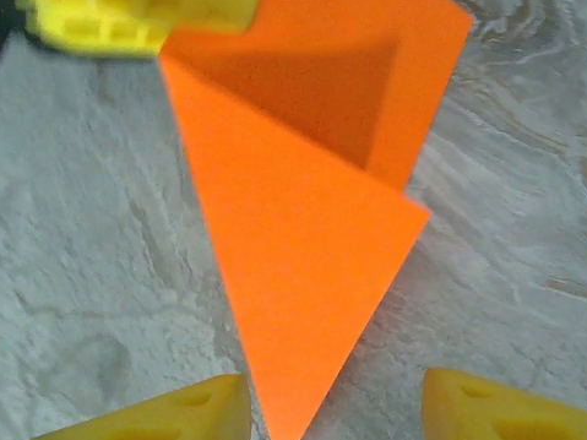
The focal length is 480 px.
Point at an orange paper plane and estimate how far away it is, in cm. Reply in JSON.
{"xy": [303, 112], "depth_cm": 16.2}
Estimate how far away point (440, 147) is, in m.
0.190
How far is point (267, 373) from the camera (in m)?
0.150
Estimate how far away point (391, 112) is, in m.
0.179
